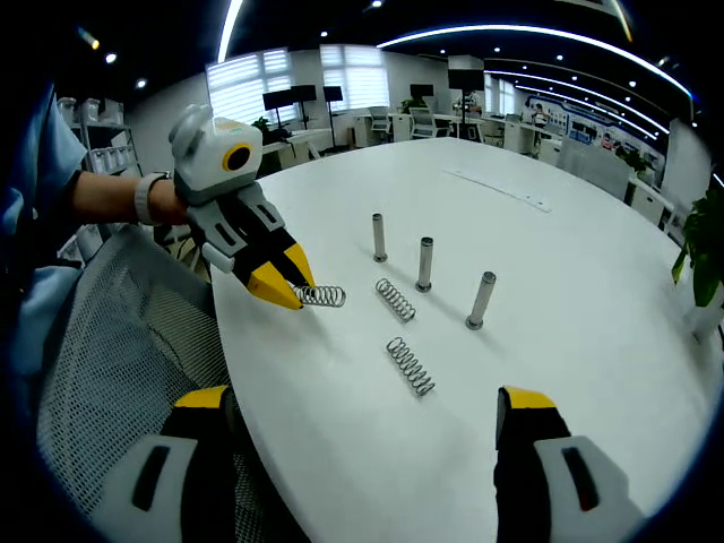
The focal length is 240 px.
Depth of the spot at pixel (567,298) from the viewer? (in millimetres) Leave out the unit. 214
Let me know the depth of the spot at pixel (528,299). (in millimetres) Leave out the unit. 222
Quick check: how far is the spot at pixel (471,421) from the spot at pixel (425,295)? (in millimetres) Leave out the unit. 136
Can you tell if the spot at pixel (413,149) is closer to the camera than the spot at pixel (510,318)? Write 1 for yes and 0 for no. 0
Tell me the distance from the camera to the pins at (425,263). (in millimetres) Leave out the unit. 227
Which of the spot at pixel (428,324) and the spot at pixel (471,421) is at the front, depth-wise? spot at pixel (471,421)
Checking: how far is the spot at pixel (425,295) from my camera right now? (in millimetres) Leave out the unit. 245
